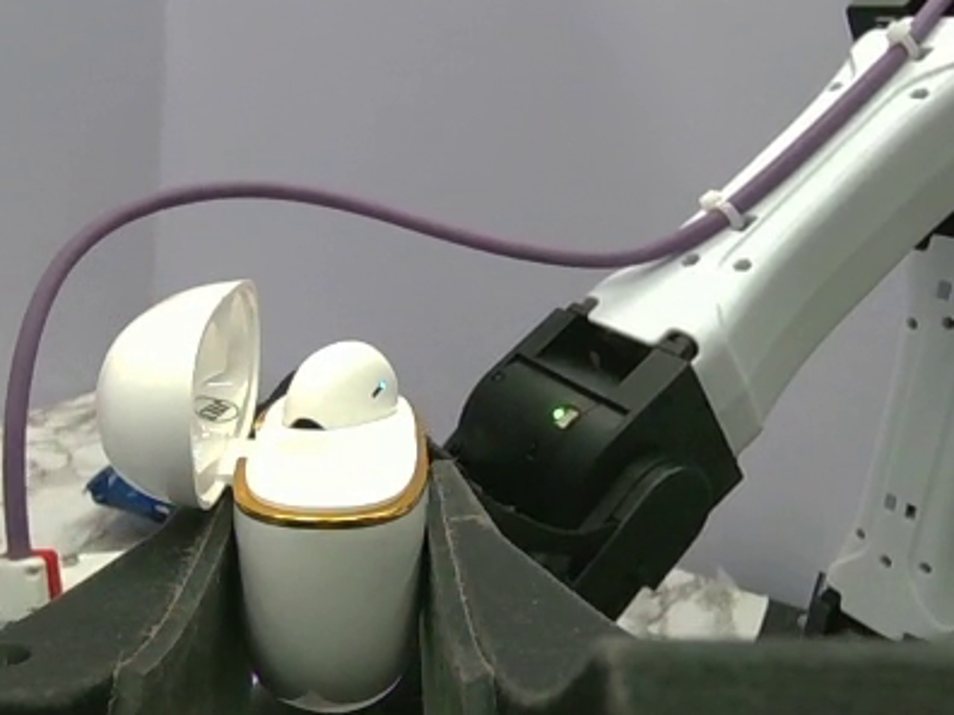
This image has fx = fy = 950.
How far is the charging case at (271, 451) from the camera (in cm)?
11.1
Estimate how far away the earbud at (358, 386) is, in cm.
13.4
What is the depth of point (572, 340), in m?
0.324
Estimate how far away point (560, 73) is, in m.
0.804
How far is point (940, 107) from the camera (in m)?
0.317
